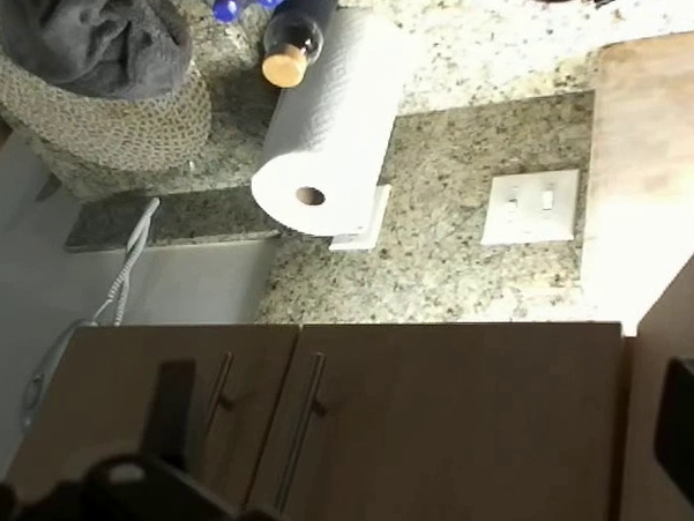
Of the spot at pixel x=250, y=364 and the spot at pixel x=407, y=470, the one in front from the camera's view is the spot at pixel x=407, y=470.
From the look of it, the spot at pixel x=66, y=16 is 1084mm from the camera.
In the comparison between the spot at pixel x=537, y=443 and the spot at pixel x=453, y=288, the closer to the camera is the spot at pixel x=537, y=443.
